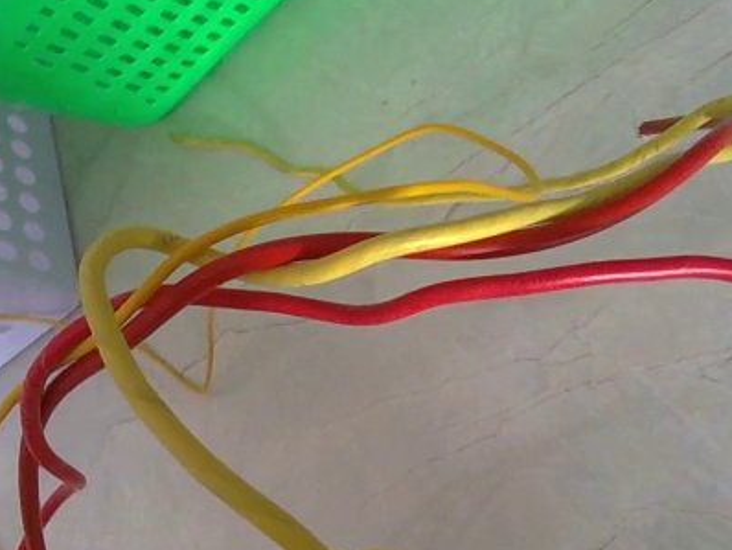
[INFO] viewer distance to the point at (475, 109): 22.2 centimeters.
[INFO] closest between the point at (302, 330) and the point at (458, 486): The point at (458, 486).
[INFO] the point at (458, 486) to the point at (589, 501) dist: 3.6 centimeters.
